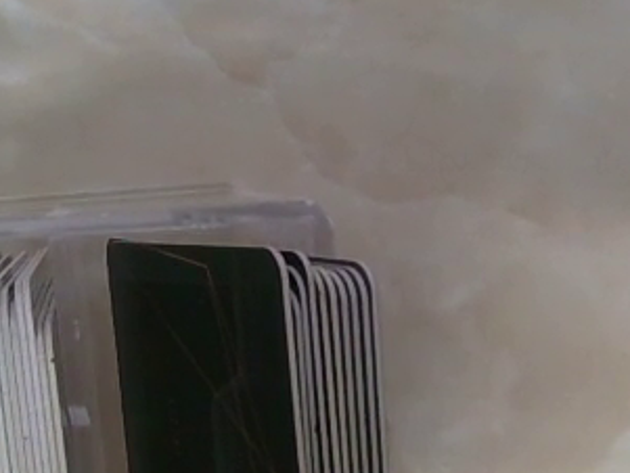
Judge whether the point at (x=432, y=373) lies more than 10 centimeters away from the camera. yes
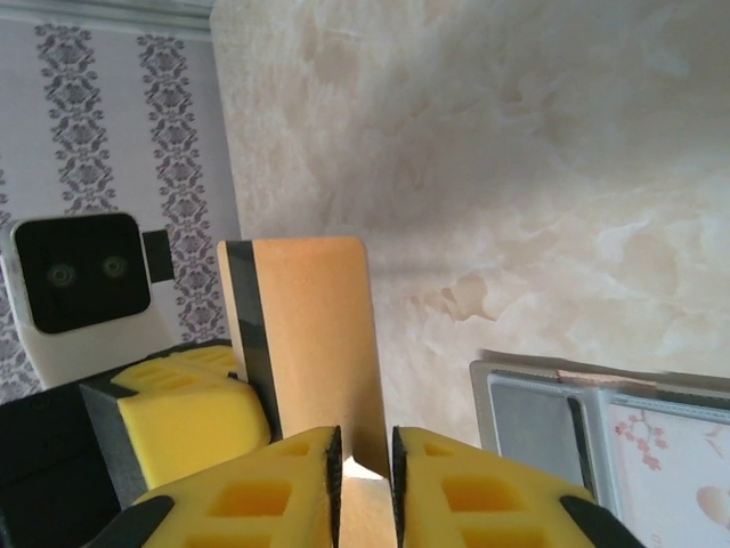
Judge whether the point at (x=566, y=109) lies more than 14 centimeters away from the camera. yes
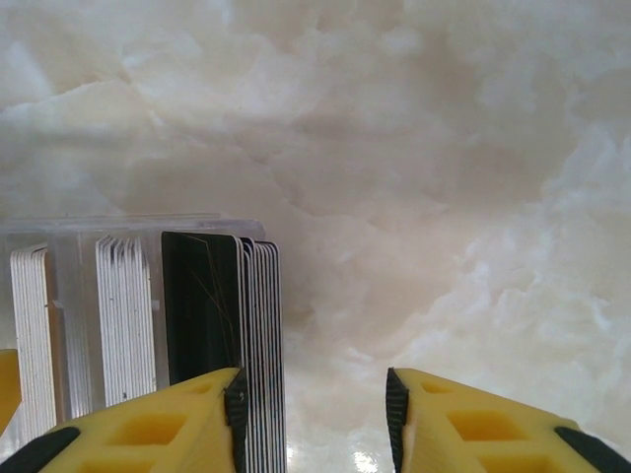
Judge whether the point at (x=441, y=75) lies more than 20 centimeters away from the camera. no
